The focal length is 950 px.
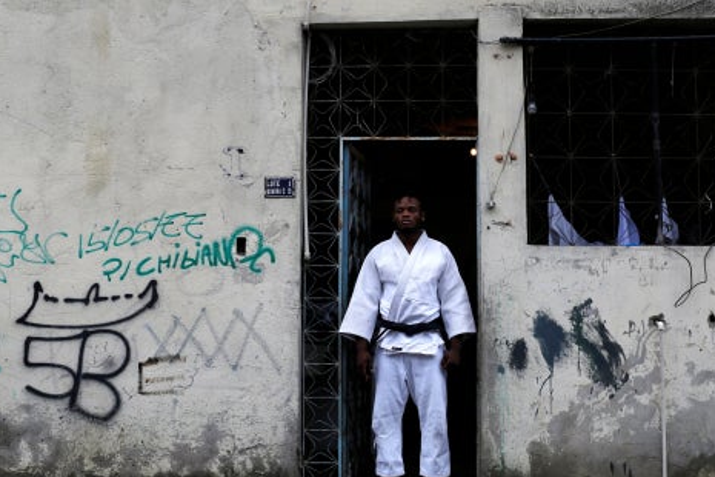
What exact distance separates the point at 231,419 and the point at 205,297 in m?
0.72

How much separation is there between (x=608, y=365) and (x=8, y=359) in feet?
11.5

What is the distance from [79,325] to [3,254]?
62cm

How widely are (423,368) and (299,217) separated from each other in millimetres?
1140

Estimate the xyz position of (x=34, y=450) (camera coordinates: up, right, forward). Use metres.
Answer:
(-1.24, -1.89, 5.58)

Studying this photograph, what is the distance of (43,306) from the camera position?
5.66 metres

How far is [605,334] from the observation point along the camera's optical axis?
5363 millimetres

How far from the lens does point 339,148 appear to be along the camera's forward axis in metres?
5.72

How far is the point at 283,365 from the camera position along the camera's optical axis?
547 centimetres

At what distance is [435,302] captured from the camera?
18.1 feet

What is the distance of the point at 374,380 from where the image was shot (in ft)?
18.9

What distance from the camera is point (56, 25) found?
5.79 metres

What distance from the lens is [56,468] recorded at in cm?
556

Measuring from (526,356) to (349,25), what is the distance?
2201 mm

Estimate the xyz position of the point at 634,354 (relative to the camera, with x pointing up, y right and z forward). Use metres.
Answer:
(-0.67, 1.59, 5.34)

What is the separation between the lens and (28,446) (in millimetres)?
5587

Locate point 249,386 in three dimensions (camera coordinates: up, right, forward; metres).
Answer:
(-0.86, -0.62, 5.49)

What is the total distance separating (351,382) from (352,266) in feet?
2.31
